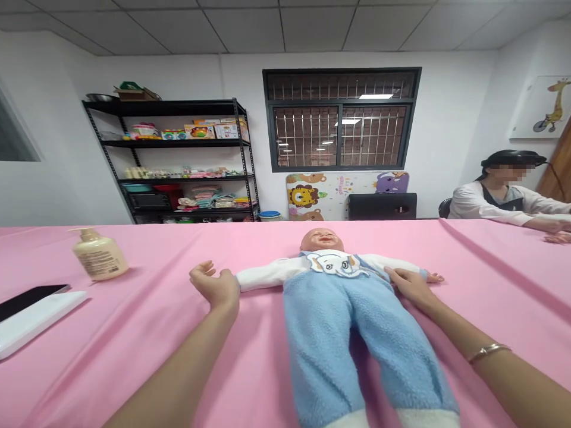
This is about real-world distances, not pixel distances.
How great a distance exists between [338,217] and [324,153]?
1.157m

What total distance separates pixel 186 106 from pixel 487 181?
2610mm

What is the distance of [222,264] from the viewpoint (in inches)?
20.76

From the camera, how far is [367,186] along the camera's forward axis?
2396mm

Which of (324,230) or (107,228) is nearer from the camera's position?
(324,230)

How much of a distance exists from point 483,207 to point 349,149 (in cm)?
213.4

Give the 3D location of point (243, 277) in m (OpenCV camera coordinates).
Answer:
(-0.088, 0.182, 0.423)

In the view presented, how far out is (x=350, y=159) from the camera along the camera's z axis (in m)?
2.665

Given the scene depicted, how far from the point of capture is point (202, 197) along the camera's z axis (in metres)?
2.555

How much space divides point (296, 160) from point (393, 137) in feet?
4.380

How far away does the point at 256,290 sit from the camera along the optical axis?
1.388 feet

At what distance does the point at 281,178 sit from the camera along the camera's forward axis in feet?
7.714

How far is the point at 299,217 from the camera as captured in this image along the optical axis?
2.489 m

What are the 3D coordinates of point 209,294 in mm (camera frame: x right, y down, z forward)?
(-124, 178, 330)

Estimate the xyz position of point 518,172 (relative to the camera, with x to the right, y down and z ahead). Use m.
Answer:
(1.301, -0.305, 0.931)

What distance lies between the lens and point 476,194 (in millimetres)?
987

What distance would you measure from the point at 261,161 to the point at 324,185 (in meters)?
0.911

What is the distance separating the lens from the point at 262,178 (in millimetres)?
2469

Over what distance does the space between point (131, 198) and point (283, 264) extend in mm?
2958
